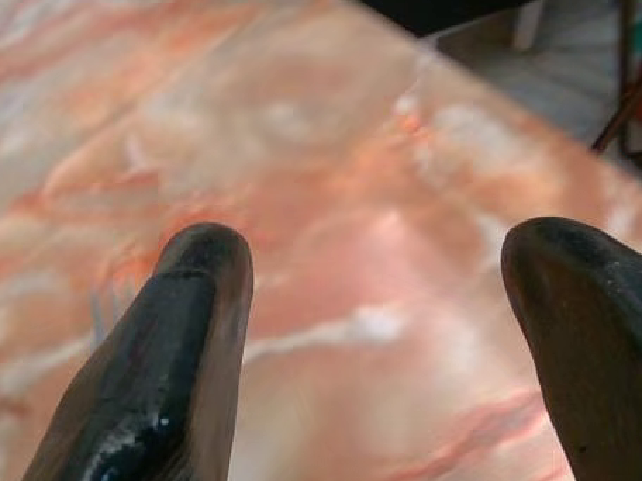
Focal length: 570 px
**Need to know if the spot at pixel (331,303) is further from the camera than the spot at pixel (173,82). Answer yes or no.**
no

**Work out whether the spot at pixel (534,158) or the spot at pixel (548,241) is the more distant one.**
the spot at pixel (534,158)

